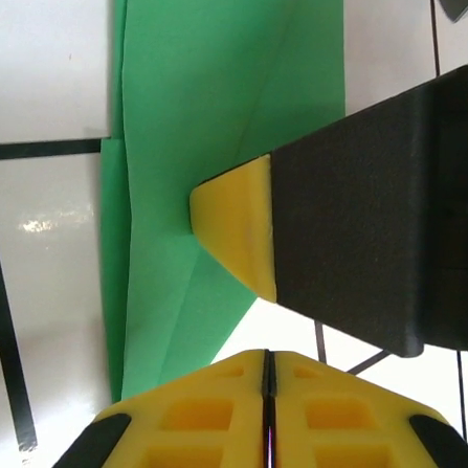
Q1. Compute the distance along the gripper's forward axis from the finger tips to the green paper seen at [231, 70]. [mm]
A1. 73 mm

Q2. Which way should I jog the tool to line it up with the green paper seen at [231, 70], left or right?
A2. left

